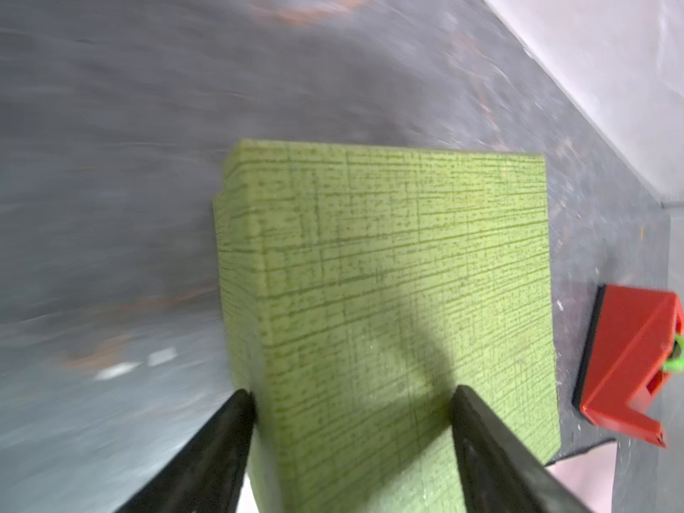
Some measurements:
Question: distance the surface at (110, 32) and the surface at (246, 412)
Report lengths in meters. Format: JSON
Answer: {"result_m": 0.134}

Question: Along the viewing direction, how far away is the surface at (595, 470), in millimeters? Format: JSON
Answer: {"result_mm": 357}

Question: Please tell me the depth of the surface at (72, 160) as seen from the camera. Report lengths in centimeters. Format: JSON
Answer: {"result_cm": 10.3}

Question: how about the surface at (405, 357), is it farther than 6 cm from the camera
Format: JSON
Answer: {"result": true}

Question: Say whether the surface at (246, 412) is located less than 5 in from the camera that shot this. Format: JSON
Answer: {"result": true}

